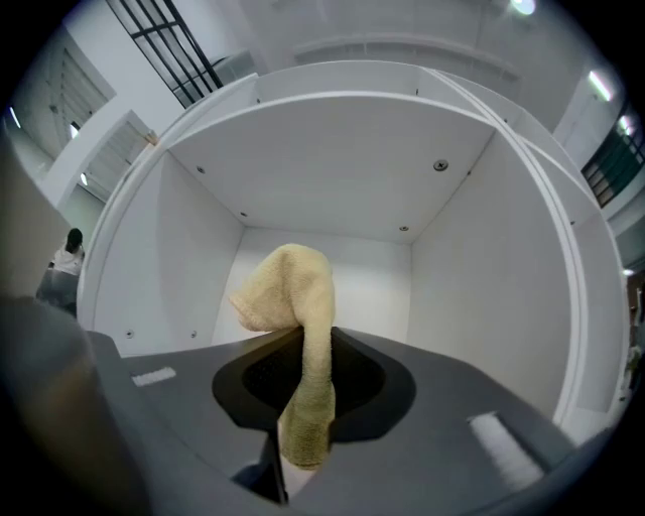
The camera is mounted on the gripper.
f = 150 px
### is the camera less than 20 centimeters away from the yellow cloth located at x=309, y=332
yes

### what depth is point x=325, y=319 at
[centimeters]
That's 9.8 centimeters.

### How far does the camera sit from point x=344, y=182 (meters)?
That's 0.174 meters.

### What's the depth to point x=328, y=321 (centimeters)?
Its depth is about 9.8 centimeters.

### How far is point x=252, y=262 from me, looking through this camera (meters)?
Around 0.324 meters.

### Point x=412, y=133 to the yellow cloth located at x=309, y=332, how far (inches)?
They're about 7.0 inches apart.

